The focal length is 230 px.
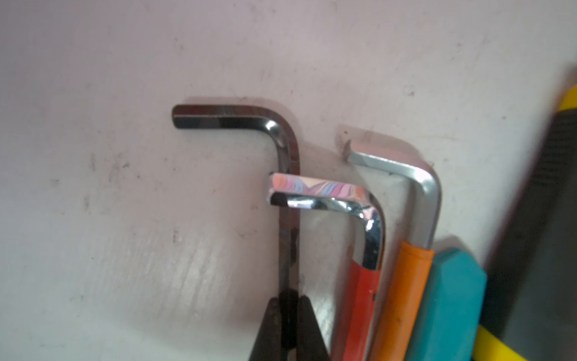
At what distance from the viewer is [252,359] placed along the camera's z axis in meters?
0.064

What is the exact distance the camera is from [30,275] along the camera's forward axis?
0.090 metres

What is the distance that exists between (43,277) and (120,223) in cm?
3.7

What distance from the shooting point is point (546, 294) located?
88mm

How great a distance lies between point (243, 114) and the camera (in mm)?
84

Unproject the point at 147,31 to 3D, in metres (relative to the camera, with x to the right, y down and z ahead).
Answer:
(-0.052, -0.051, 0.084)

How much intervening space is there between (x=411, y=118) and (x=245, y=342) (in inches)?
4.41

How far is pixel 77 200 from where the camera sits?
0.289 ft

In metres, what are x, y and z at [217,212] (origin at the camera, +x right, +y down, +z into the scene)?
(-0.029, 0.012, 0.092)

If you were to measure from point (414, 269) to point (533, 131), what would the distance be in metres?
0.072

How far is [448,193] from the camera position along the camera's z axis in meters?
0.097

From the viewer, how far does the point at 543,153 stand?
0.311ft

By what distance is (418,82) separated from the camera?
0.091 meters

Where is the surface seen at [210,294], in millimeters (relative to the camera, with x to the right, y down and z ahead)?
(-33, 45, 96)

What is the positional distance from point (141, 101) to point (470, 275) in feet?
0.473

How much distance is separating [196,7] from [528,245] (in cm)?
15.1

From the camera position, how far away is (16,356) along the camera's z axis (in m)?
0.093

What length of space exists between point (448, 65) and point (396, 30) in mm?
25
